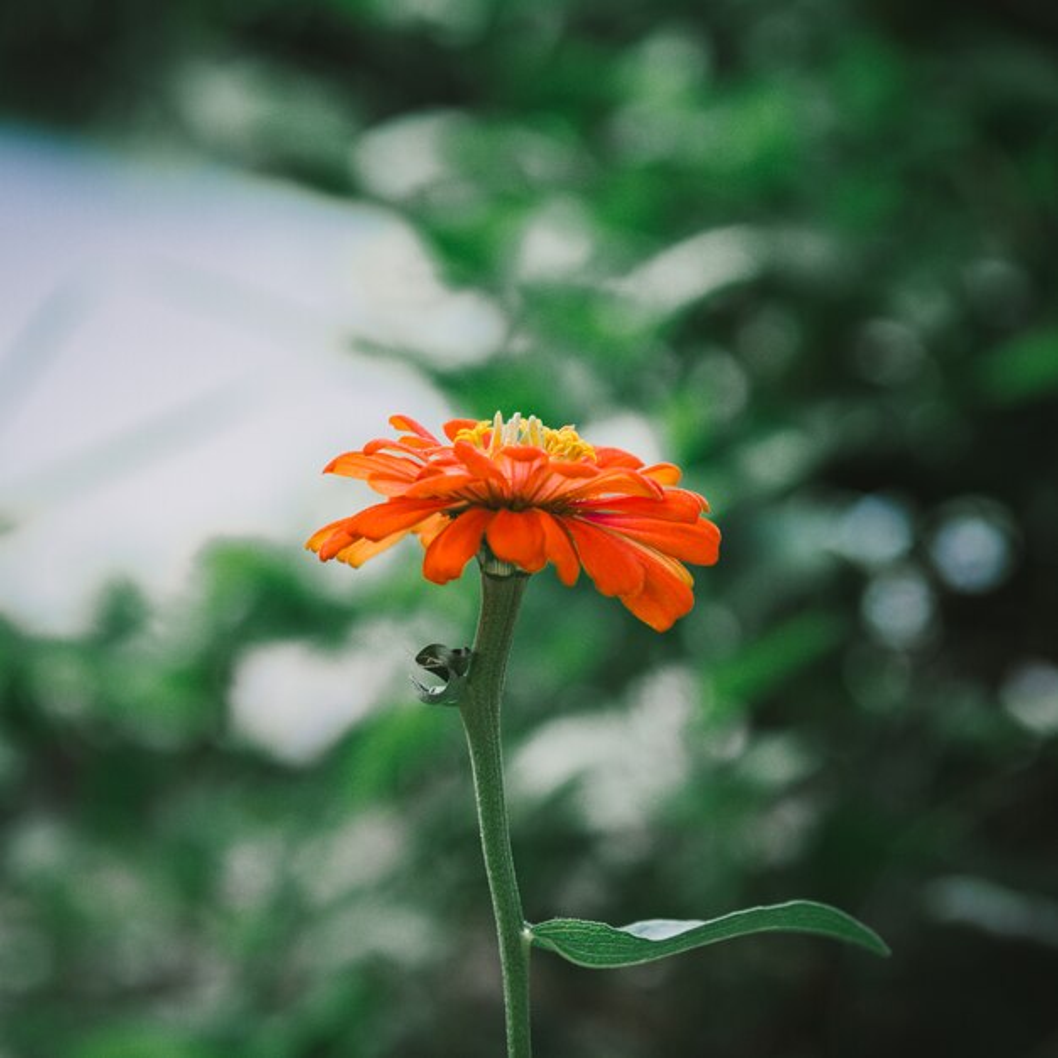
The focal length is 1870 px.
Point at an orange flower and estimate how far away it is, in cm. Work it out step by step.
Position in the image: (529, 511)
Edges: (327, 470), (719, 545)
Size in pixels = sqrt((719 - 327)**2 + (545 - 470)**2) = 399 px
True size ~ 5.9 cm
Distance from the camera = focal length * true size / size in pixels = 1870 * 5.9 / 399 = 27.7 cm
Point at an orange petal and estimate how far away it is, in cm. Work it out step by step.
Position in the image: (666, 536)
Edges: (583, 516), (719, 548)
Size in pixels = sqrt((719 - 583)**2 + (548 - 516)**2) = 140 px
True size ~ 2.1 cm
Distance from the camera = focal length * true size / size in pixels = 1870 * 2.1 / 140 = 28.1 cm
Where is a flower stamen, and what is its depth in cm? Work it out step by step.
Position in the image: (529, 436)
Edges: (460, 430), (594, 448)
Size in pixels = sqrt((594 - 460)**2 + (448 - 430)**2) = 135 px
True size ~ 2.2 cm
Distance from the camera = focal length * true size / size in pixels = 1870 * 2.2 / 135 = 30.5 cm
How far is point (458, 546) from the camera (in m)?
0.268
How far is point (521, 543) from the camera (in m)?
0.261
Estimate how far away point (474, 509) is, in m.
0.276
